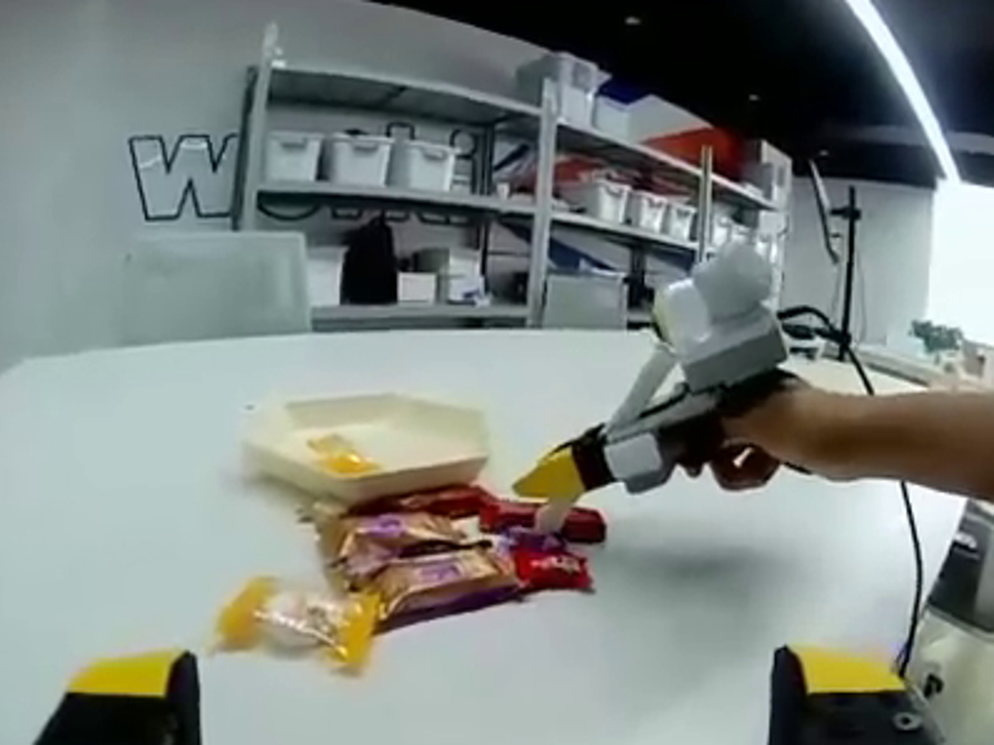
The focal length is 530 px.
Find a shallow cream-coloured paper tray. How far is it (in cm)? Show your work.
Pixel: (428, 446)
Endpoints: (248, 448), (488, 448)
Span in the image = 488 - 248 = 240 px
Actual span ≈ 20.2 cm
Distance = focal length * actual span / span in the image = 530 * 20.2 / 240 = 44.6 cm
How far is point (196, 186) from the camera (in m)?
2.186
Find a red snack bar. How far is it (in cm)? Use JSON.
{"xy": [583, 523], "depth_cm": 33.9}
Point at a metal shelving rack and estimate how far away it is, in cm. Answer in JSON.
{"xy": [278, 83], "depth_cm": 192.2}
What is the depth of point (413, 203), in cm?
253.5
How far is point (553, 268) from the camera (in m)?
3.093
